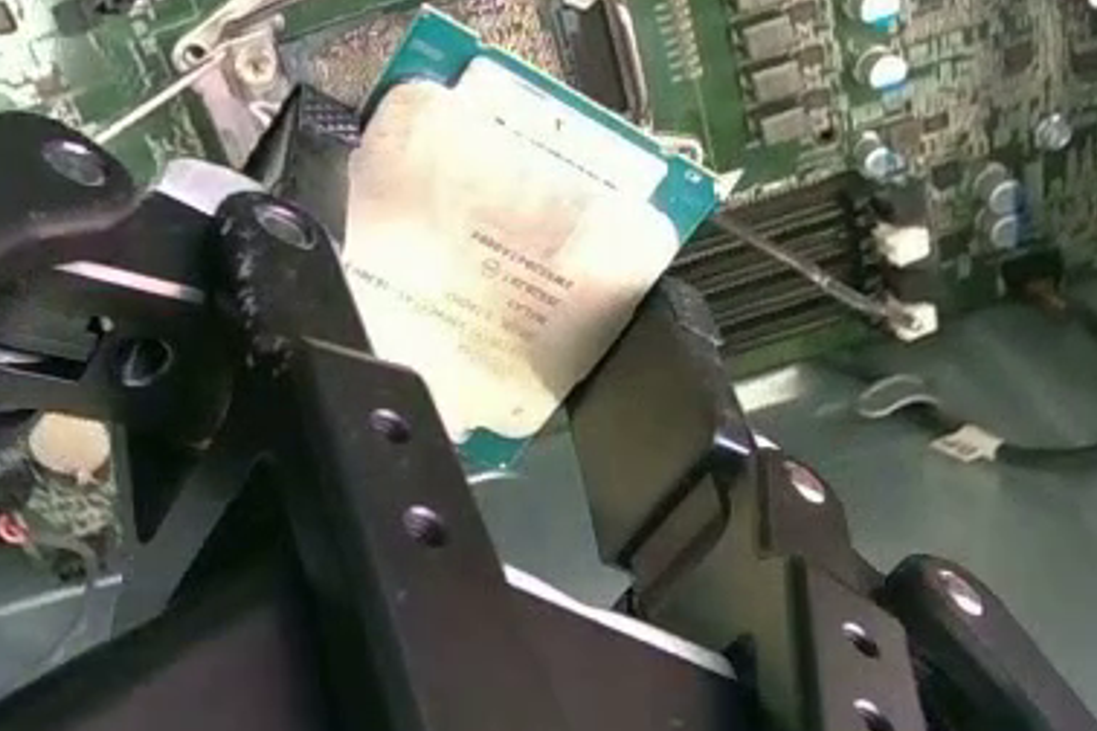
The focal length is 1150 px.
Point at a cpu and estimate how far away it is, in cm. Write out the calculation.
Position in the image: (523, 262)
Endpoints: (357, 126), (616, 332)
Span in the image = √((616 - 357)² + (332 - 126)²) = 331 px
Actual span ≈ 4.3 cm
Depth = focal length · actual span / span in the image = 1150 · 4.3 / 331 = 14.9 cm
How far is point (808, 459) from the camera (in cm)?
26.4
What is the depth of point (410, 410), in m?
0.093
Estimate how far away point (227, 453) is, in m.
0.098
